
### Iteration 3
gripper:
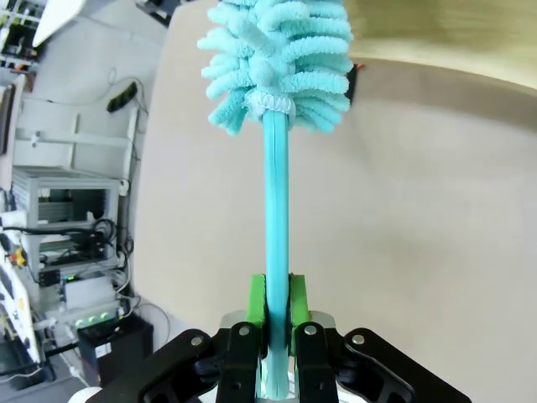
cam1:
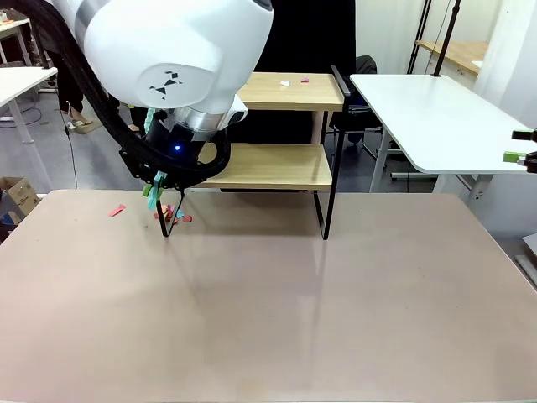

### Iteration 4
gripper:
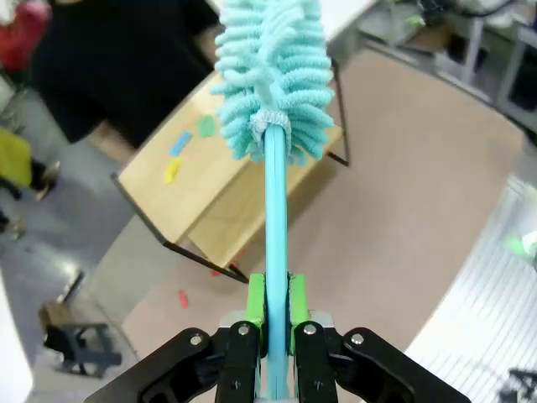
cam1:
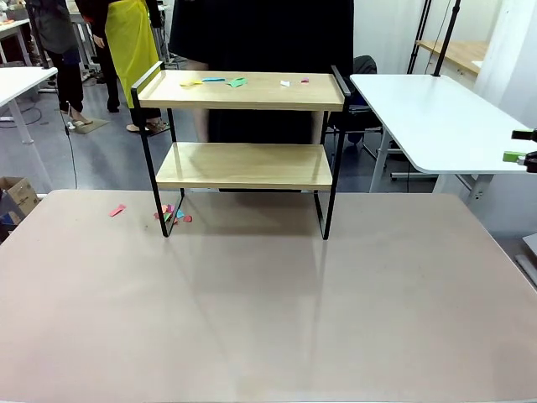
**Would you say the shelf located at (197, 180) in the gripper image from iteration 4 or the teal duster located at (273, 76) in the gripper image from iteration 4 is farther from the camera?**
the shelf

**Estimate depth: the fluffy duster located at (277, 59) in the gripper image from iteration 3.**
roughly 4.7 inches

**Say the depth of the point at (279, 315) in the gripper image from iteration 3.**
roughly 5.0 inches

